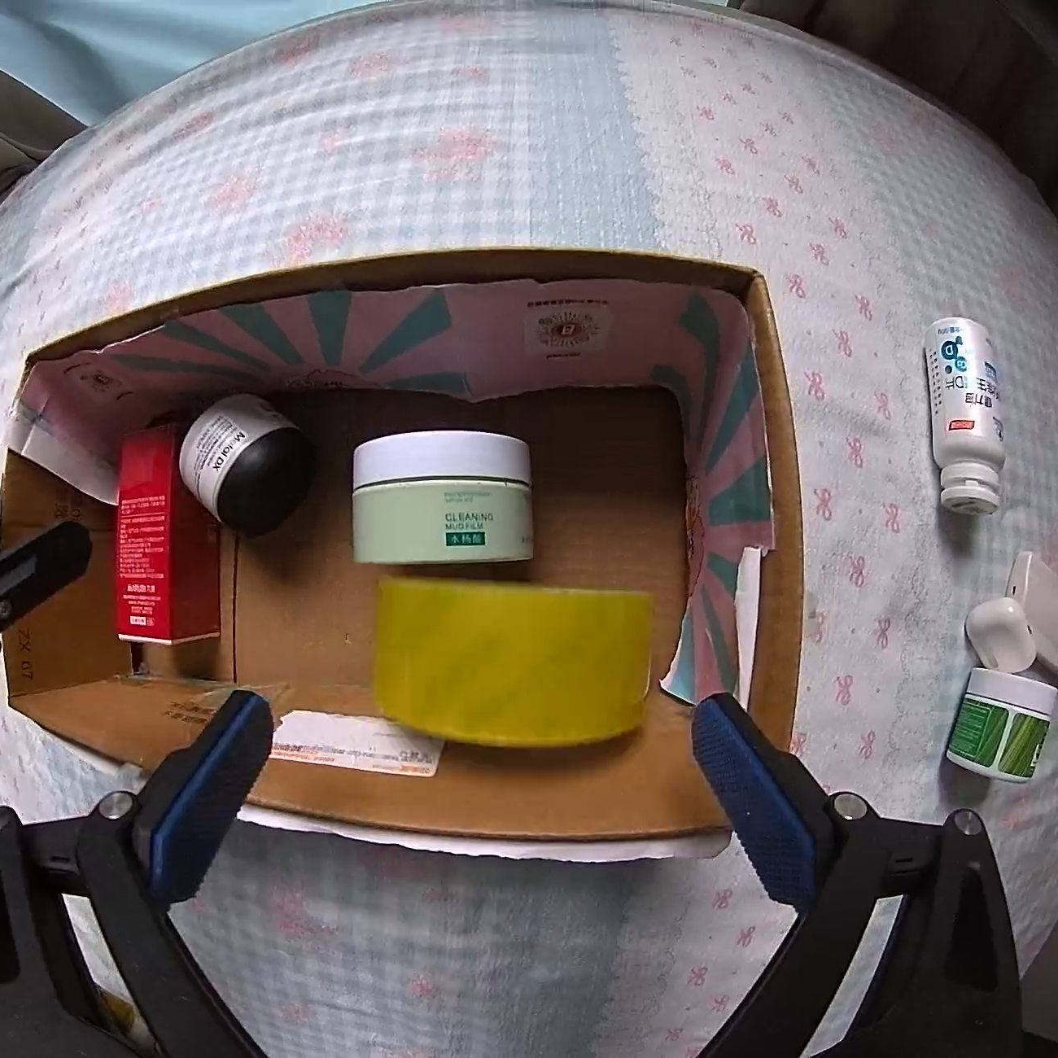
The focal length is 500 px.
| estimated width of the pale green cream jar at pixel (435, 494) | 4.3 centimeters |
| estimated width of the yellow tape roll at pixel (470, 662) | 4.6 centimeters |
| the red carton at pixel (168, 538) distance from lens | 20.0 centimeters |
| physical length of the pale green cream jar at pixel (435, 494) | 6.3 centimeters |
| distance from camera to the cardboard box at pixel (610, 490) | 21.3 centimeters |
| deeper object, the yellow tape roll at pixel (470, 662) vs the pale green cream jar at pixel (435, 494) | The pale green cream jar |
